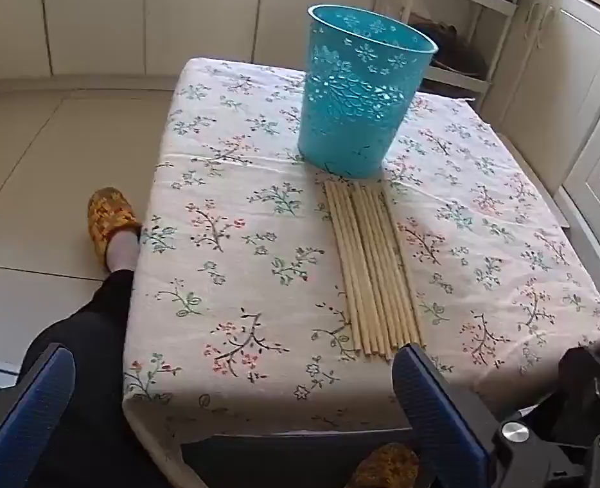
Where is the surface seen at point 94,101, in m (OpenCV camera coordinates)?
(-0.705, -0.507, 1.192)

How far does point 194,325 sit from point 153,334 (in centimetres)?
2.9

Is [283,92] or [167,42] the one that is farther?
[167,42]

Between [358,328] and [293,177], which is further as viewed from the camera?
[293,177]

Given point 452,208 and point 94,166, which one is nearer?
point 452,208

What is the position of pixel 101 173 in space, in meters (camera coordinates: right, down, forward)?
(-0.530, -0.190, 0.959)

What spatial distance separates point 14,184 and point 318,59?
3.111 feet

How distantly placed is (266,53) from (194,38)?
24.4cm

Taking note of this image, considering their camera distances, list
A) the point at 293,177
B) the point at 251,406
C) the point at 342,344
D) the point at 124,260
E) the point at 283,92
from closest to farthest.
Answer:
the point at 251,406 → the point at 342,344 → the point at 293,177 → the point at 283,92 → the point at 124,260

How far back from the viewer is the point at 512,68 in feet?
3.248

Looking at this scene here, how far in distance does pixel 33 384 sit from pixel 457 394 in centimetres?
10.7

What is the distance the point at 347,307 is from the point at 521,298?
0.196 metres

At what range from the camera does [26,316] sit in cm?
64.9

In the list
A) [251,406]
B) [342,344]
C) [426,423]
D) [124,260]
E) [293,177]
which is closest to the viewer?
[426,423]

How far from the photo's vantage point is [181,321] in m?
0.263

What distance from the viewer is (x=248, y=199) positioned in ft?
1.210

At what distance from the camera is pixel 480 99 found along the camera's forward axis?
115.7 cm

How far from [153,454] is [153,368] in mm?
64

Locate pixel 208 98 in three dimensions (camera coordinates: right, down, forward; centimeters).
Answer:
(-11.4, -18.9, 47.9)

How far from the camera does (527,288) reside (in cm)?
36.7

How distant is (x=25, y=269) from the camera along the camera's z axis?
715 mm

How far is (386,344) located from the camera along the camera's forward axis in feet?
0.937

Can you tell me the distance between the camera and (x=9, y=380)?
545mm
